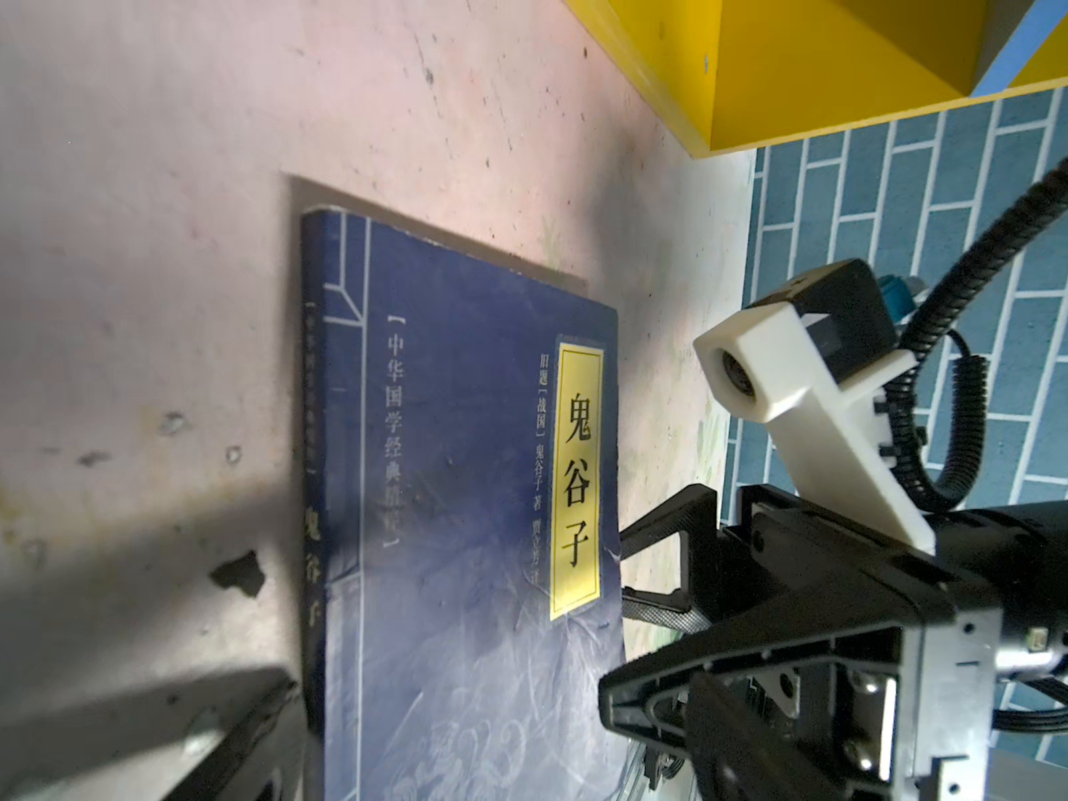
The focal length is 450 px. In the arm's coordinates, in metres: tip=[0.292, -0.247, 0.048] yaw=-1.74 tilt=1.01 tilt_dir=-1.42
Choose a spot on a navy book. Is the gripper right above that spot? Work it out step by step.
Navy book: pixel (465, 629)
Going straight down, the gripper lands at: (433, 651)
Offset right in the picture ≈ 0.011 m
Offset up in the picture ≈ 0.000 m
Picture right, in the arm's axes = (cos(yaw), sin(yaw)) = (cos(-1.74), sin(-1.74)) = (-0.168, -0.986)
Picture up, in the arm's axes = (-sin(yaw), cos(yaw)) = (0.986, -0.168)
Move = offset right × picture right + offset up × picture up = 0.011 × (-0.168, -0.986) + 0.000 × (0.986, -0.168) = (-0.002, -0.011) m
New position = tip + move = (0.292, -0.247) + (-0.002, -0.011) = (0.290, -0.258) m
Distance to move = √((-0.002)² + (-0.011)²) = 0.011 m
Lined up (within 0.02 m)? 0.011 < 0.02, so yes
